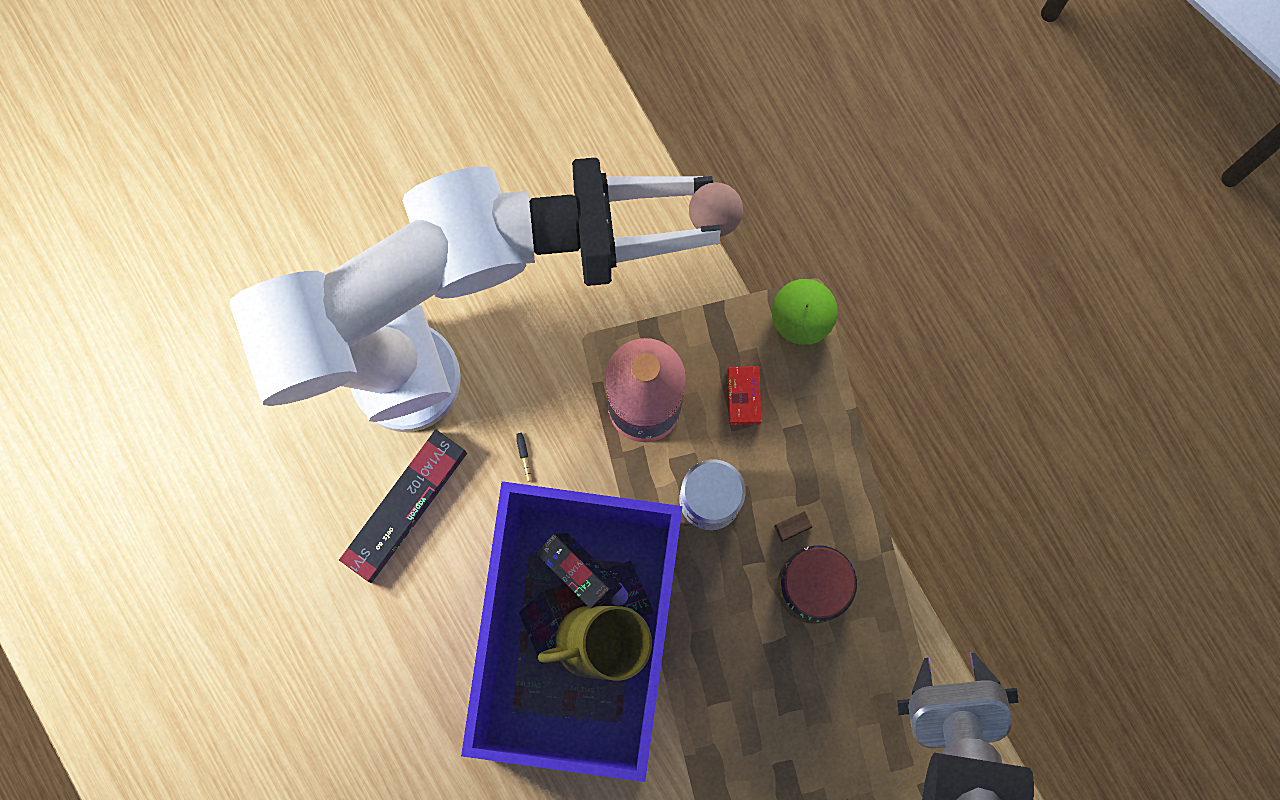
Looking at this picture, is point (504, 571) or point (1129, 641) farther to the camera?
point (1129, 641)

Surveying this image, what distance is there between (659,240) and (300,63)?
2.182ft

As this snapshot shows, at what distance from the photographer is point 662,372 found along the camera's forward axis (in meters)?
2.298

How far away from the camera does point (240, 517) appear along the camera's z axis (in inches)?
100.69

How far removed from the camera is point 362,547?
251.5cm

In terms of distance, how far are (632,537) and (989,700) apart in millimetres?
491

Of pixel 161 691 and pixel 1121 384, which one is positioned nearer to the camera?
pixel 161 691

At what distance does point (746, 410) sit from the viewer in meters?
2.553

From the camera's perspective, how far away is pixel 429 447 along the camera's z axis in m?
2.531

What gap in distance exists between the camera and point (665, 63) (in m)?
3.340

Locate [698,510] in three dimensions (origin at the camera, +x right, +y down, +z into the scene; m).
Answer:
(0.067, 0.126, 2.449)

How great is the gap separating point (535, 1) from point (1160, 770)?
1488 millimetres

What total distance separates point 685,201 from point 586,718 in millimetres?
635

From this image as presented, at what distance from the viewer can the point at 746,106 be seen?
131.14 inches

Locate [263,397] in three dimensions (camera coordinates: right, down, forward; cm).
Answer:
(-37.2, -0.2, 211.7)

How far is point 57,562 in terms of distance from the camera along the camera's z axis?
2550mm

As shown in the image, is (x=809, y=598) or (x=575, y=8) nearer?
(x=809, y=598)
